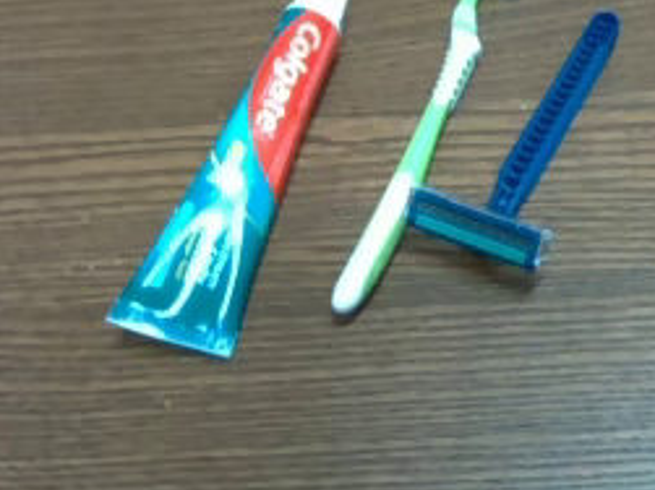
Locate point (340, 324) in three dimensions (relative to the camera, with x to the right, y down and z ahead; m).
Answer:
(0.005, 0.022, 0.242)

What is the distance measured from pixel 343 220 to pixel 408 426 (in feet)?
0.24

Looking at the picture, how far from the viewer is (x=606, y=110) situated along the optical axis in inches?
10.74

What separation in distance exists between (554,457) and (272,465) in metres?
0.07

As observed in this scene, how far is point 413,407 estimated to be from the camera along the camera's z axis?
0.22 m

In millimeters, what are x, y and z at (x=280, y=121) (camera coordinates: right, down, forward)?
(-13, -39, 275)

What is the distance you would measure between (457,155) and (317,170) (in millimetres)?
45

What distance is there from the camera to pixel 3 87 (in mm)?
330

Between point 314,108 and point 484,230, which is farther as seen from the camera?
point 314,108

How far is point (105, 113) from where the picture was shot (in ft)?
1.03

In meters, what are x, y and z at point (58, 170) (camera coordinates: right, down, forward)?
(-0.085, -0.024, 0.299)

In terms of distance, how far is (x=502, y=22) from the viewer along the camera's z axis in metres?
0.31

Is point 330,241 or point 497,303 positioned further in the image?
point 330,241

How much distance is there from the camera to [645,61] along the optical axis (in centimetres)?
28.4

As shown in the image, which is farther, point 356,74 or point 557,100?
point 356,74

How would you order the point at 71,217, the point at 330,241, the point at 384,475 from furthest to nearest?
the point at 71,217 → the point at 330,241 → the point at 384,475

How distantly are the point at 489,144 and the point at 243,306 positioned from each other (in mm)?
93

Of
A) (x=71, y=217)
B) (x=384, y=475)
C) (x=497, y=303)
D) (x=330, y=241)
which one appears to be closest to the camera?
(x=384, y=475)

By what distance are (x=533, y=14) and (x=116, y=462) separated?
0.21m

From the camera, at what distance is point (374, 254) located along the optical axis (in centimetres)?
24.5

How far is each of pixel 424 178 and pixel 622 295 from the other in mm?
73

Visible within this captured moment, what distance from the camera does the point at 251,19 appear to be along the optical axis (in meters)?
0.33

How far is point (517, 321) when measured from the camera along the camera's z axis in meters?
0.23
